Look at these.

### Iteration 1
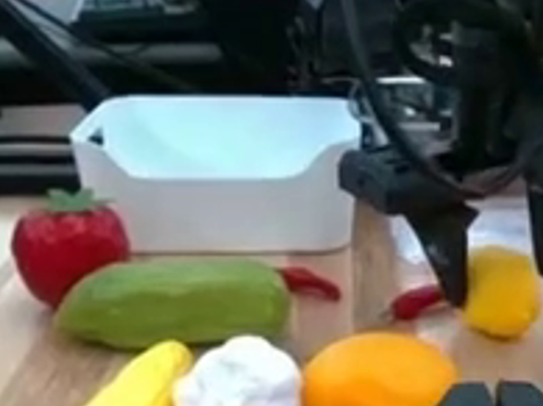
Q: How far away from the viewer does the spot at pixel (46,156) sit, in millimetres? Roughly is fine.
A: 811 millimeters
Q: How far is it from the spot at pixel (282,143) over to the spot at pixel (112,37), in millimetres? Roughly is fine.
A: 420 millimeters

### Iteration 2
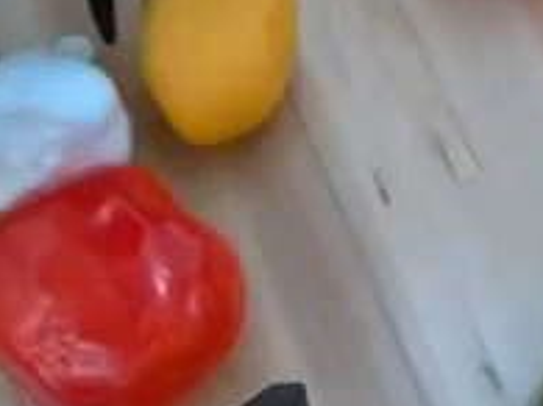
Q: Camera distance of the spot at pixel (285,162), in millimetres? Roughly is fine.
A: 331 millimeters

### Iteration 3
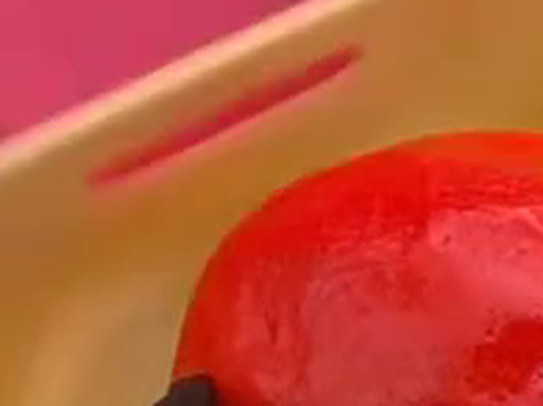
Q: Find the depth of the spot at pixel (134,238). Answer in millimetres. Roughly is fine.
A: 164 millimeters
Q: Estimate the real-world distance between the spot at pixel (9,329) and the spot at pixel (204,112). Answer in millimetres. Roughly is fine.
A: 58 millimeters
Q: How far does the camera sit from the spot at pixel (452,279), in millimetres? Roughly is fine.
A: 89 millimeters
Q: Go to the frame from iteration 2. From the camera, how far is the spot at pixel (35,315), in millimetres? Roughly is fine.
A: 256 millimeters

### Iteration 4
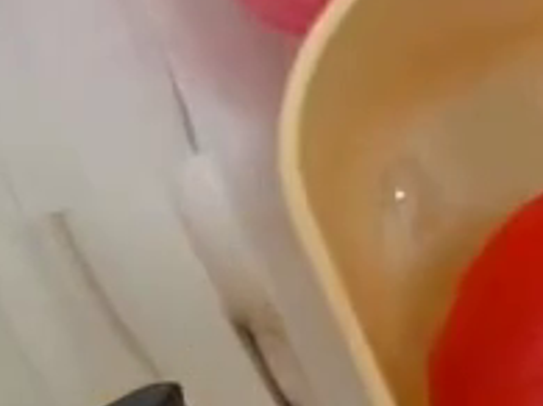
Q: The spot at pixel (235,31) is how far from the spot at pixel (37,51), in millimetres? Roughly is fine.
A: 42 millimeters

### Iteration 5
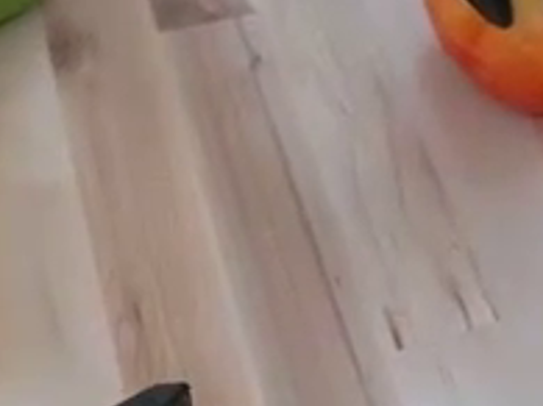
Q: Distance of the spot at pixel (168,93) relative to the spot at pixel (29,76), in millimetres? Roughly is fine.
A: 55 millimeters
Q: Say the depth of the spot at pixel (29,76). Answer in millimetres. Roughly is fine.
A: 379 millimeters
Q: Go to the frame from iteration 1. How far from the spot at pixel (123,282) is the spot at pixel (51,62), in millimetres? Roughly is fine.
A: 295 millimeters
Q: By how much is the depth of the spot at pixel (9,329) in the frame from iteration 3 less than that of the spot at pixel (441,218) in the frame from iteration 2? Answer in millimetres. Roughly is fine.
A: 157 millimeters
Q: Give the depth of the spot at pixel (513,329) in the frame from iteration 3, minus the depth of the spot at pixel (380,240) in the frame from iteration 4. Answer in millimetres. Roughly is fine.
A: -117 millimeters
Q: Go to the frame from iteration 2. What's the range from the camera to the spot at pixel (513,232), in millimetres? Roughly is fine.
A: 314 millimeters
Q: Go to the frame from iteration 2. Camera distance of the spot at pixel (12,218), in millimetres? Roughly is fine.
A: 270 millimeters
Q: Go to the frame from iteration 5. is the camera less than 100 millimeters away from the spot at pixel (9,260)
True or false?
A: false
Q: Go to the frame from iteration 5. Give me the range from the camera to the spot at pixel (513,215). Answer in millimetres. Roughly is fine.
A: 334 millimeters
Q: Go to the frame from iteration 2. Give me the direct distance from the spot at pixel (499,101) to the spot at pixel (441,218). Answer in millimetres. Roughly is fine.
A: 53 millimeters
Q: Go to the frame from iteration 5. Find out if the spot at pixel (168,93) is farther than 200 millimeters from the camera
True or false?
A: true
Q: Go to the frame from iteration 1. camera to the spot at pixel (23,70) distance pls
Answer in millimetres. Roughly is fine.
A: 995 millimeters
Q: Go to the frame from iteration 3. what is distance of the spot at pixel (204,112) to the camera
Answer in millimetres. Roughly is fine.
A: 131 millimeters
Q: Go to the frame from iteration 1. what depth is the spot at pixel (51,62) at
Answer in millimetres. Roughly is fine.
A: 734 millimeters
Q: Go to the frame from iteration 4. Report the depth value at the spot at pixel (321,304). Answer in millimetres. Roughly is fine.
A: 205 millimeters
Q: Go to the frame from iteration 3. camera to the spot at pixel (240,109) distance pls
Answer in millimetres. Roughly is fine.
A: 136 millimeters
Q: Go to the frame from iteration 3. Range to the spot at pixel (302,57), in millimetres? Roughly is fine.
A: 131 millimeters
